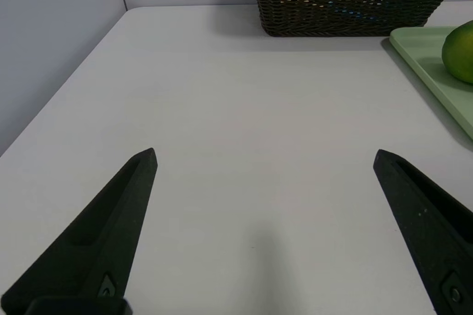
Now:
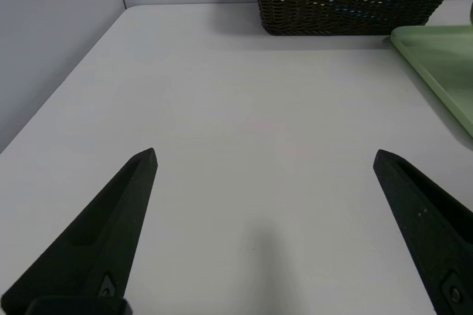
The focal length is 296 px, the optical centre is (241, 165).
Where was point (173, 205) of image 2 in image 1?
[173, 206]
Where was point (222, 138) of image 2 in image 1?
[221, 139]
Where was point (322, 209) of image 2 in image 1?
[321, 209]
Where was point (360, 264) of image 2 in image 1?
[358, 264]
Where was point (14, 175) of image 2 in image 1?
[15, 175]
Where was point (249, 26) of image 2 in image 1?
[249, 28]
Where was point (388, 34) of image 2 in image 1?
[387, 35]
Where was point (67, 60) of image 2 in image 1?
[68, 61]
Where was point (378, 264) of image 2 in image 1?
[376, 263]
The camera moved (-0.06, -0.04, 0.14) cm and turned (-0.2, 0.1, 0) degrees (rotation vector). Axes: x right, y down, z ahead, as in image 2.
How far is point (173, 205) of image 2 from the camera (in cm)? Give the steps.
In image 1: (173, 206)
Lens distortion: small
With the camera's turn undone = (173, 206) rotated by (0.2, -0.1, 0) degrees = (172, 205)
Parallax in x = 172 - 173 = -1 px, too small to triangulate
Estimated depth ~ 22.0 cm
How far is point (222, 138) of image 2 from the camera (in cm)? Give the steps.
In image 1: (221, 139)
Lens distortion: small
With the camera's turn undone = (221, 139) rotated by (0.2, -0.1, 0) degrees = (220, 138)
Parallax in x = 220 - 222 = -2 px, too small to triangulate
Estimated depth ~ 27.3 cm
